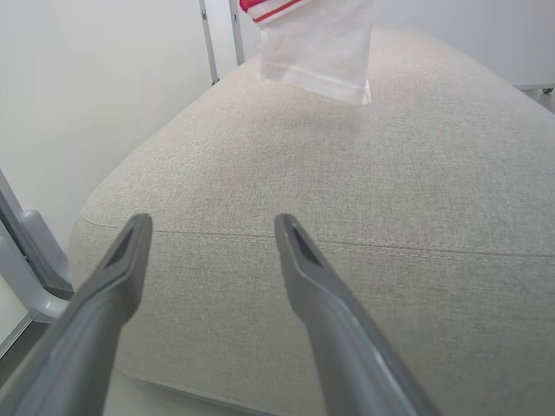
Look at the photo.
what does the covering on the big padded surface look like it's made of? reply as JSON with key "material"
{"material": "woven fabric"}
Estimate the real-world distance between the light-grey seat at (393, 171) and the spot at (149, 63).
The distance of the light-grey seat at (393, 171) from the spot at (149, 63) is about 889 mm.
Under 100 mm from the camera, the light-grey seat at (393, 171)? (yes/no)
no
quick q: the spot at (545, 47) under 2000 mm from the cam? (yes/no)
yes
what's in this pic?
A wrist or gripper camera view shows two grey gripper fingers in front of a light-grey fabric-covered cushioned surface, with a translucent bag with red at its top near the upper edge.
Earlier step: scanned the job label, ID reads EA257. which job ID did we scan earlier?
EA257
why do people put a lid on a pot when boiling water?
It traps heat so the water boils faster and uses less energy.
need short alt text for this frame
Gripper fingers over a grey fabric cushion
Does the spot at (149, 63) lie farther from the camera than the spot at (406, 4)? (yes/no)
no
